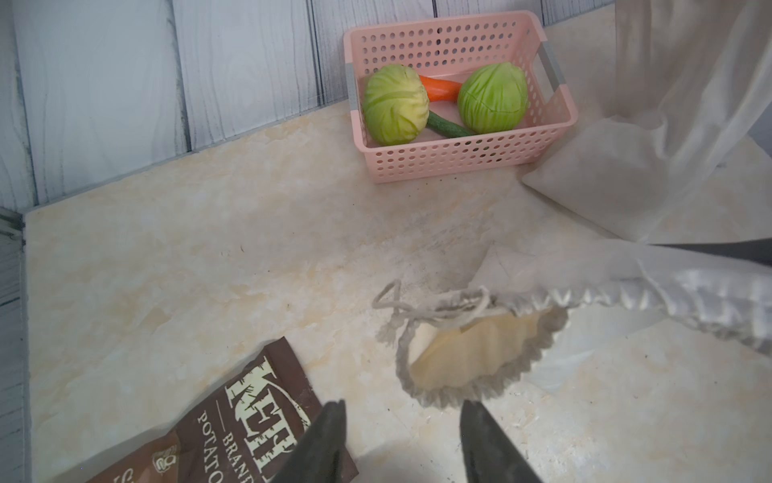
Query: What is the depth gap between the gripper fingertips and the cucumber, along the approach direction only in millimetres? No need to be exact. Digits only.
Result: 377
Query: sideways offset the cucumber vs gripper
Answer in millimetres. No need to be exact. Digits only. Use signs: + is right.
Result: 78
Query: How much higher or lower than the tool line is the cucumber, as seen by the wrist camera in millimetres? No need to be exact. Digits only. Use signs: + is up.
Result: 65
